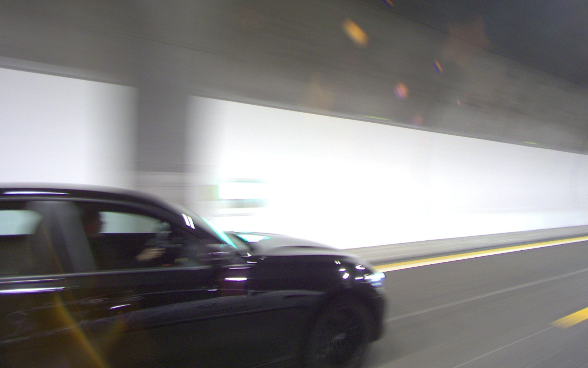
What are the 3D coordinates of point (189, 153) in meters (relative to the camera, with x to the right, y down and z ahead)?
(-1.97, -0.55, 6.19)

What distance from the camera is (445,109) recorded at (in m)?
9.30

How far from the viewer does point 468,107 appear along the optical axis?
9731 millimetres

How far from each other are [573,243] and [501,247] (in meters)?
2.85

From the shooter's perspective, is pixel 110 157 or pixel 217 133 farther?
pixel 217 133

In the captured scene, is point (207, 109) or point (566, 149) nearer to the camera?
point (207, 109)

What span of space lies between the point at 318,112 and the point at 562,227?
1192 centimetres

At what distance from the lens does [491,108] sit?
10.2m

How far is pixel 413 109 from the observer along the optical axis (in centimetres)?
875

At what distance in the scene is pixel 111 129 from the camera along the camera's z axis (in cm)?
551

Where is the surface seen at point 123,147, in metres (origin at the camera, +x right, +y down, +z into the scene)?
(-2.93, -0.59, 5.63)

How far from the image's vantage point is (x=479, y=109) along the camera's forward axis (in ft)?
32.9

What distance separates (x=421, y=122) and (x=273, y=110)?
4.55 meters

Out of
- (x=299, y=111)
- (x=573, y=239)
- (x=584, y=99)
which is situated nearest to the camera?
(x=299, y=111)

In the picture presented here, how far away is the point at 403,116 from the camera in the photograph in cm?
863

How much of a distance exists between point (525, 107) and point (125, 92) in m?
11.9

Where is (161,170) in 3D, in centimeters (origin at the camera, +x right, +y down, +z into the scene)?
(-242, -23, 597)

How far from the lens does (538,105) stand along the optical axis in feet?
36.9

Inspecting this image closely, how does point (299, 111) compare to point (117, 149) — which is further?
point (299, 111)

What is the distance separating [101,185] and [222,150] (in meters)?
2.18

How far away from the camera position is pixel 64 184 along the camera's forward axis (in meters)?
5.22

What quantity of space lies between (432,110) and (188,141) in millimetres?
6648

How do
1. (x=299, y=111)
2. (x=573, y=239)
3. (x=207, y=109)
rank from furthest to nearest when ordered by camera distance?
1. (x=573, y=239)
2. (x=299, y=111)
3. (x=207, y=109)
